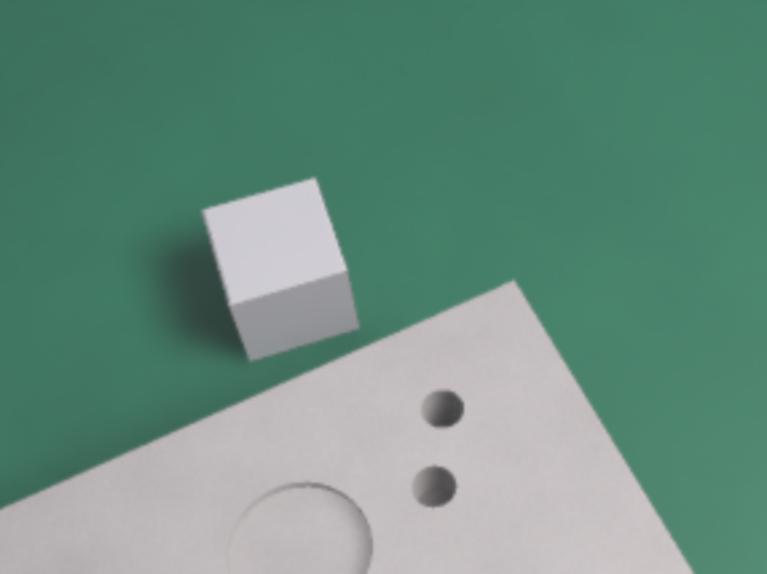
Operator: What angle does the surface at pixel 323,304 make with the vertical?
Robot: approx. 0 deg
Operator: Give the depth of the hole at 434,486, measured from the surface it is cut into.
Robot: approx. 0.013 meters
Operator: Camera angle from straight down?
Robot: approx. 32 deg
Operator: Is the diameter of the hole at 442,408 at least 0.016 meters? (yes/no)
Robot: no
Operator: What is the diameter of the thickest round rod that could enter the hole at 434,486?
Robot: approx. 0.010 meters
